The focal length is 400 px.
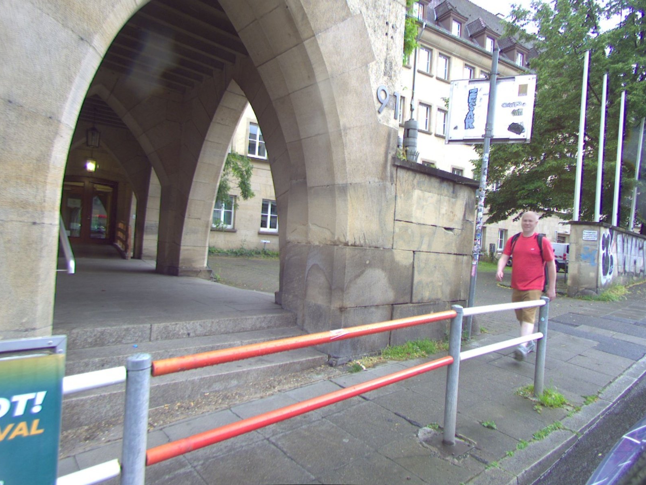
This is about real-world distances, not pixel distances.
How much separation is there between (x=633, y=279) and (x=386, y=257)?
11.8m

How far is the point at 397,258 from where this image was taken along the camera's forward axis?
4.69 m

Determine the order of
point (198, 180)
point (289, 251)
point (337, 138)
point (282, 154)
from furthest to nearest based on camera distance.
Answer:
point (198, 180) → point (282, 154) → point (289, 251) → point (337, 138)

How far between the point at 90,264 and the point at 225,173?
3.57 metres

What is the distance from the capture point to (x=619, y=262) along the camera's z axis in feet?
37.2

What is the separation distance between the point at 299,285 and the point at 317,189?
1.10 meters

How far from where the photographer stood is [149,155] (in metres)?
8.09

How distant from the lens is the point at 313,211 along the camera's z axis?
4420 millimetres

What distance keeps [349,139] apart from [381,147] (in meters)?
0.51

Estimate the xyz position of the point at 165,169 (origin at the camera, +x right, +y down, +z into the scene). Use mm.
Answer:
(-3082, -1385, 7769)

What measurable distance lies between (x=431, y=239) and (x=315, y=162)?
6.01 feet

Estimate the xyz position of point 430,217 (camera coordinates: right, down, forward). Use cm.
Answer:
(134, -30, 505)

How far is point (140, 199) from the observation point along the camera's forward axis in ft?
38.2

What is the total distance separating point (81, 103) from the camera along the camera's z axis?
8.38 ft

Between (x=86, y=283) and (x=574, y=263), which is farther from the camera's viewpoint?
(x=574, y=263)

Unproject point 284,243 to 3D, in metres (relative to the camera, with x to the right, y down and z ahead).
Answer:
(-0.50, 0.02, 5.08)

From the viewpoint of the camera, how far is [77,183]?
1734cm

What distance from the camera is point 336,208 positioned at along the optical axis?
4.16 m

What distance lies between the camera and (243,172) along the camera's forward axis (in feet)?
28.8

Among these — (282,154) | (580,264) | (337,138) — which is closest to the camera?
(337,138)

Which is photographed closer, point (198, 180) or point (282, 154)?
point (282, 154)

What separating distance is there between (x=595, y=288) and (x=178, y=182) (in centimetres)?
1014

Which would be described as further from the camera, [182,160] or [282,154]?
[182,160]
